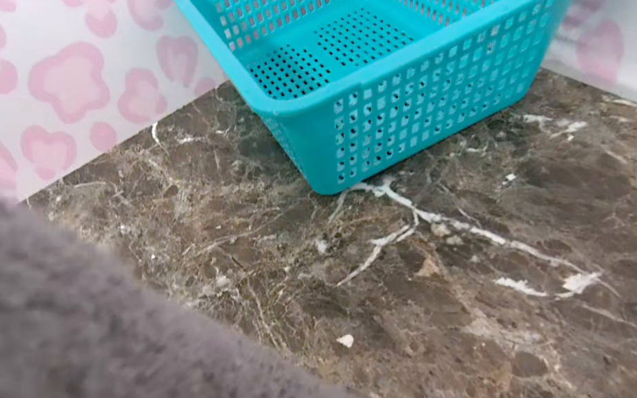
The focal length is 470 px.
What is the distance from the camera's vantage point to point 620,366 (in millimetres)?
257

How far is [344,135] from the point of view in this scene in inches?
13.51

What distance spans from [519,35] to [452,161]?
0.089 meters

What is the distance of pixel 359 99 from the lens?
321mm

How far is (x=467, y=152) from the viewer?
0.401m

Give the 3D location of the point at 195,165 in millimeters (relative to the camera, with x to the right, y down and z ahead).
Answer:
(-126, -30, 470)

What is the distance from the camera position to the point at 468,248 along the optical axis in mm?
332

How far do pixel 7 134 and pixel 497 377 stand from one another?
1.820 ft

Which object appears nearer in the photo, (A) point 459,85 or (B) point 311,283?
(B) point 311,283

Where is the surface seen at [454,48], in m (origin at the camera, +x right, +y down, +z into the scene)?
(0.086, -0.088, 0.341)

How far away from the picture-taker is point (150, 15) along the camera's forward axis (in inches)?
22.27

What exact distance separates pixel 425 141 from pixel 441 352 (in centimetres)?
17.5

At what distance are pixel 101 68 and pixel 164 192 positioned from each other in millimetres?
205

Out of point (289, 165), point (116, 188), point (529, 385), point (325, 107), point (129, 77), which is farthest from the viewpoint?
point (129, 77)

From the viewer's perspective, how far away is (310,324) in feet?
1.012

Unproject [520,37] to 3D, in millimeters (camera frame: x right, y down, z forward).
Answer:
(136, -100, 366)

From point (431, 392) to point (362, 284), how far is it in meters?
0.086

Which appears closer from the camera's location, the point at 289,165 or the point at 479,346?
the point at 479,346

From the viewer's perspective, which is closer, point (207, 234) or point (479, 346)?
point (479, 346)

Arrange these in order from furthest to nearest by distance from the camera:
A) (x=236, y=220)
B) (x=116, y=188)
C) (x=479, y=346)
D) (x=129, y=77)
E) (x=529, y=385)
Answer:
(x=129, y=77), (x=116, y=188), (x=236, y=220), (x=479, y=346), (x=529, y=385)

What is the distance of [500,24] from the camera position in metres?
0.347

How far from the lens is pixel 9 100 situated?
0.512 m

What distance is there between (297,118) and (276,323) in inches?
5.03
